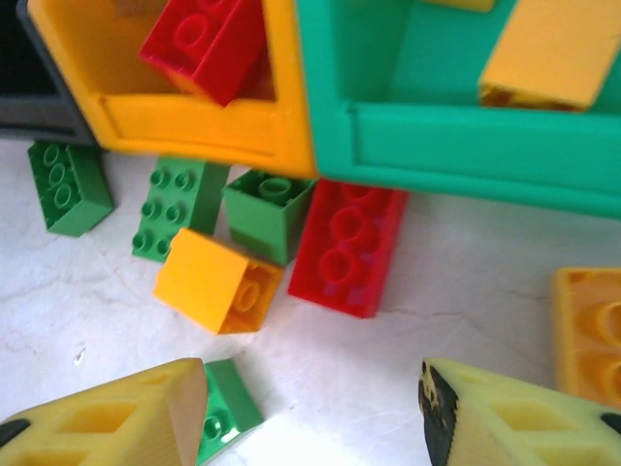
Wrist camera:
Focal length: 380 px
(1) Which direction, right or left from the camera's perspective, does the red lego at (354,220) travel if someone pushes it directly away from the green lego at (70,180)?
Solution: Right
(2) Imagine walking toward the camera from a point far beyond both objects along its line of sight. Which would you reach second, the red lego at (354,220) or the green lego at (70,180)?
Solution: The red lego
(3) Would cropping away the left half of the photo leave the green lego at (70,180) in it?
Solution: No
(4) If you set aside whichever of the green lego at (70,180) and the red lego at (354,220) is farther from the camera, is the red lego at (354,220) what remains?
Solution: Yes
